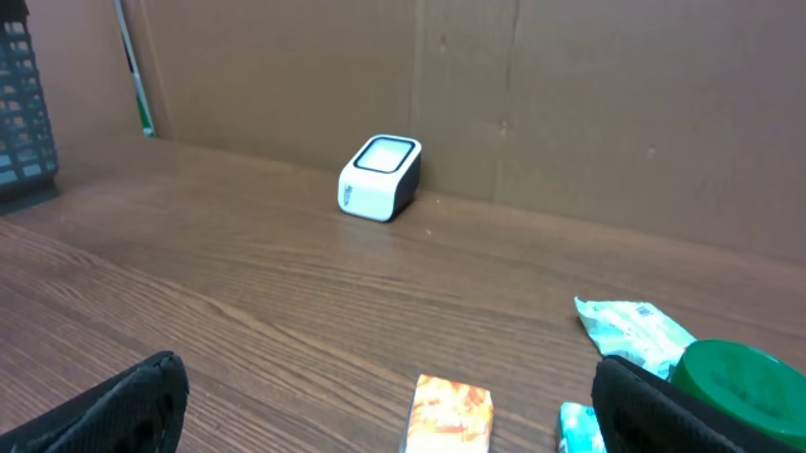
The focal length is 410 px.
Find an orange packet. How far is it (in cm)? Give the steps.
Position in the image: (451, 407)
Endpoints: (410, 412), (490, 430)
Apparent span = sqrt((490 - 410)^2 + (430 - 412)^2) = 82 px
Physical span: about 5.1 cm
Distance from the camera = focal length * physical span / apparent span = 410 * 5.1 / 82 = 25.5 cm
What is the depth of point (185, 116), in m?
0.929
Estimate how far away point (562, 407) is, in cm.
27.5
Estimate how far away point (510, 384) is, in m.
0.321
